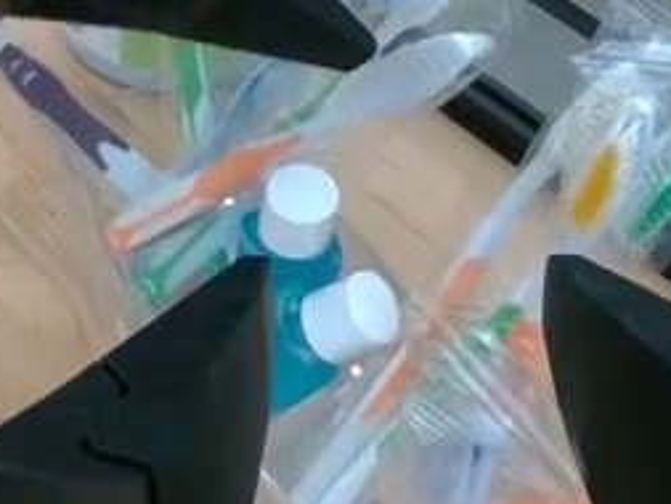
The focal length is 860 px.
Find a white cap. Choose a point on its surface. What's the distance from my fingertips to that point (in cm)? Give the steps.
Where the fingertips would meet: at (408, 286), depth ≈ 10.9 cm
White cap: at (348, 311), depth ≈ 24.7 cm
Ahead = object depth - fingertip depth = 24.7 - 10.9 = 13.8 cm
Right of the fingertips ≈ -0.4 cm
Down from the fingertips ≈ 3.1 cm
Total distance = √(ahead² + right² + down²) = √(13.8² + (-0.4)² + 3.1²) = 14.1 cm
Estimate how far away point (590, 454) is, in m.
0.091
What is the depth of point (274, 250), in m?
0.261
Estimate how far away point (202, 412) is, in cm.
6.9
